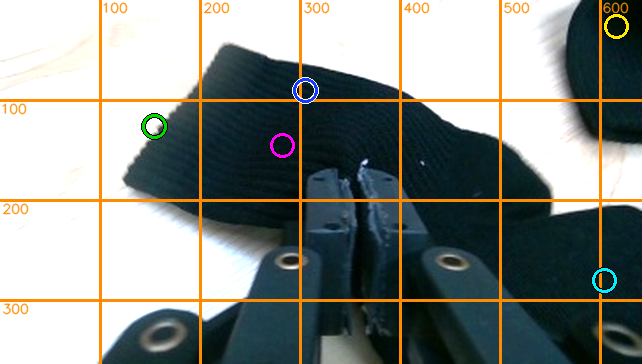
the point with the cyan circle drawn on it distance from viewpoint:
3.9 inches
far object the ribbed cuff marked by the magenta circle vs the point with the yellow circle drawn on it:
the point with the yellow circle drawn on it
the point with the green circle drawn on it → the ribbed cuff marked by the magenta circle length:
2.2 inches
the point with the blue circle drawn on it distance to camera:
5.6 inches
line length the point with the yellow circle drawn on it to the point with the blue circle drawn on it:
5.7 inches
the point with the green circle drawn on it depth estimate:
5.6 inches
